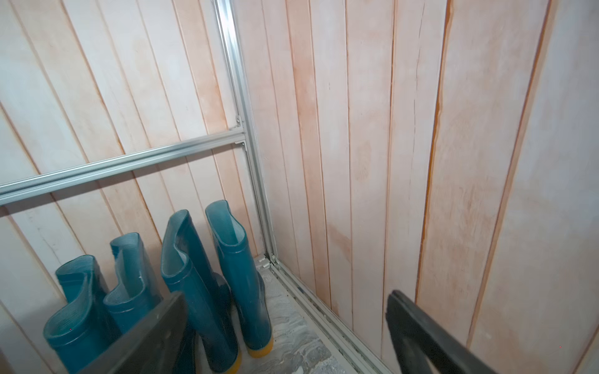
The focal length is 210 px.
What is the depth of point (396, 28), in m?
0.212
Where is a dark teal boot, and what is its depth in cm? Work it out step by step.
Pixel: (238, 266)
Opposite edges: (228, 282), (258, 273)
Apparent span = sqrt((258 - 228)^2 + (282 - 273)^2) = 31 px
True span ≈ 4.7 cm
Depth = focal length * true span / apparent span = 210 * 4.7 / 31 = 31.8 cm
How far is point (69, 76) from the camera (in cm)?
39.8
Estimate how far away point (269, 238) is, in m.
0.668
